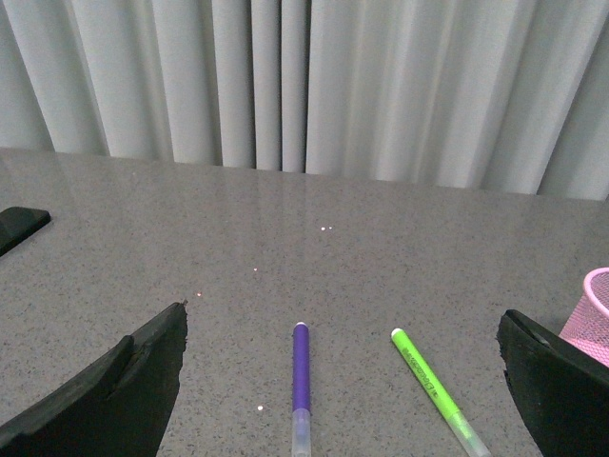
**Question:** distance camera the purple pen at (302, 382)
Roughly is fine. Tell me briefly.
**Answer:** Depth: 33 centimeters.

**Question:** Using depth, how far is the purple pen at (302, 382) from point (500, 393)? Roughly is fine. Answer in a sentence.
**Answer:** That's roughly 17 centimeters.

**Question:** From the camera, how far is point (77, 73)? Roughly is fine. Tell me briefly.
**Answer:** Somewhere near 72 centimeters.

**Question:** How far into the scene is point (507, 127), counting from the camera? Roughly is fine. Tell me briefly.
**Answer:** Somewhere near 66 centimeters.

